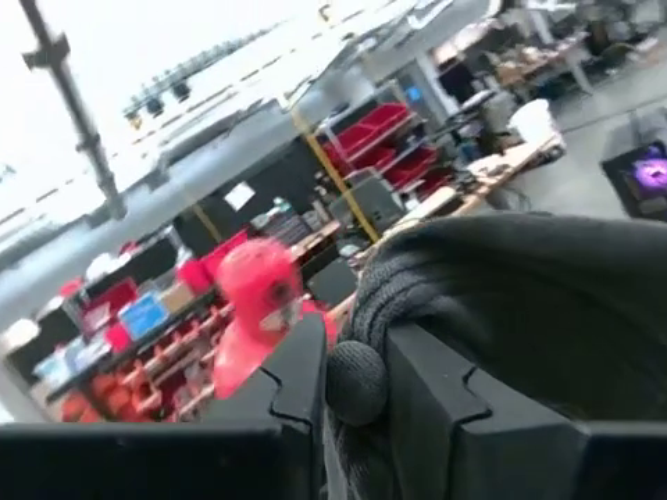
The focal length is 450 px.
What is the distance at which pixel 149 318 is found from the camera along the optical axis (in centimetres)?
203.6

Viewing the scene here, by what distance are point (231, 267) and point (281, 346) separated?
9.75 inches

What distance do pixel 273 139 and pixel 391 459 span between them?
517.7 centimetres

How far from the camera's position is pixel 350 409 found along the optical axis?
8.9 centimetres

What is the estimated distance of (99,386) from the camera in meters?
2.319

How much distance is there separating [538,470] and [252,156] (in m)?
5.157

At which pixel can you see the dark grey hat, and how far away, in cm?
(375,318), 9.8 cm

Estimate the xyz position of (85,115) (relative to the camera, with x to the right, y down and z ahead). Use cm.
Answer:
(-126.9, -68.5, 220.4)

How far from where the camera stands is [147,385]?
2094 mm

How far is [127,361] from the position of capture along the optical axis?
2.075m

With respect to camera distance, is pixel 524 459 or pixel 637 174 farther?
pixel 637 174

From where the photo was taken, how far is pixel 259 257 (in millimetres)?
323

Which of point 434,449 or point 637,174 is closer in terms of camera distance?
point 434,449

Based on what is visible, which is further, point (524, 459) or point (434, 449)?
point (434, 449)

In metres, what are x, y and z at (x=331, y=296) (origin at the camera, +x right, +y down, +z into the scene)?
(-0.017, 0.243, 2.354)

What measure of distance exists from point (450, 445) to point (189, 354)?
2265 millimetres

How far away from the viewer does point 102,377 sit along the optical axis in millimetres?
2317

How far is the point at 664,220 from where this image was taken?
2.115m
